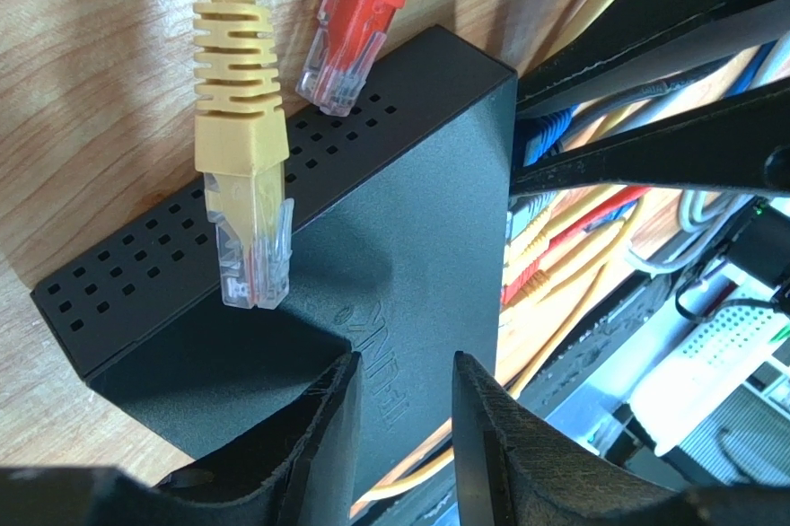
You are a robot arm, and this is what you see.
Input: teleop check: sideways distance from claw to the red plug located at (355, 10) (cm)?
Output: Left by 0.8 centimetres.
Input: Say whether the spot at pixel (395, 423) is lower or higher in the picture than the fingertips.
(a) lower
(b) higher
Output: a
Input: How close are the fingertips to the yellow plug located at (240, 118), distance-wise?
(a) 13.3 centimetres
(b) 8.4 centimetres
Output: b
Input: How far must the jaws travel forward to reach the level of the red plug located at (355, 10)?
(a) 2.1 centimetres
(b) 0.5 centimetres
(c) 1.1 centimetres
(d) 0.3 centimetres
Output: a
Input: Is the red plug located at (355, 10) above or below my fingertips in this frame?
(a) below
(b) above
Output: b
